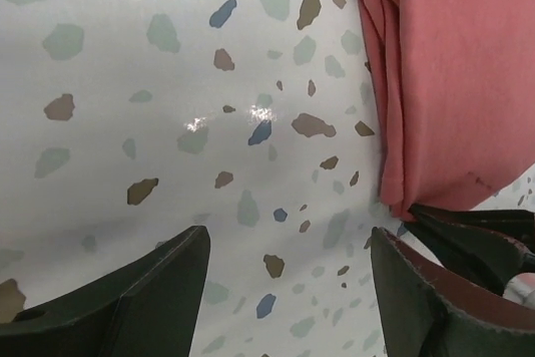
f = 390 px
Approach-axis distance from fingertips to the pink cloth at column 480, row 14, please. Use a full sentence.
Measured along the approach axis, the fingertips are short of the pink cloth by 14.8 cm.

lateral offset of the pink cloth from the gripper fingers? Use a full sentence.
The left-right offset of the pink cloth with respect to the end effector is 11.4 cm right.

